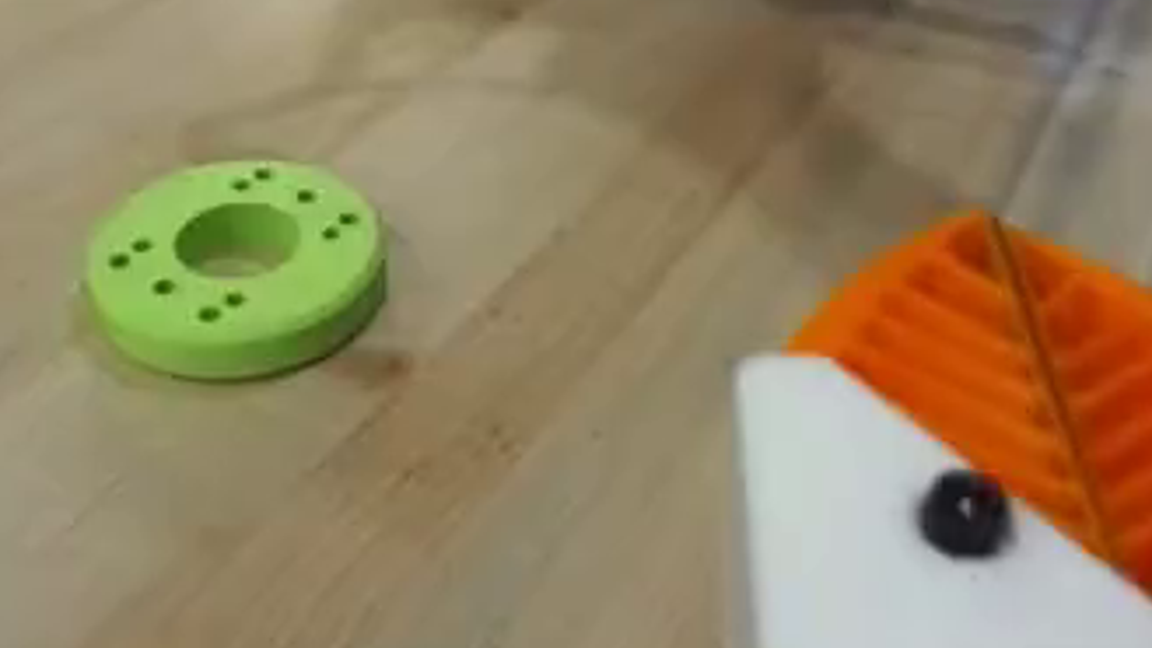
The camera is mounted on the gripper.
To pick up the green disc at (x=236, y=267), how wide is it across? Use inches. About 3.5 in
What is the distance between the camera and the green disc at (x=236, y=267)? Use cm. About 41.5 cm
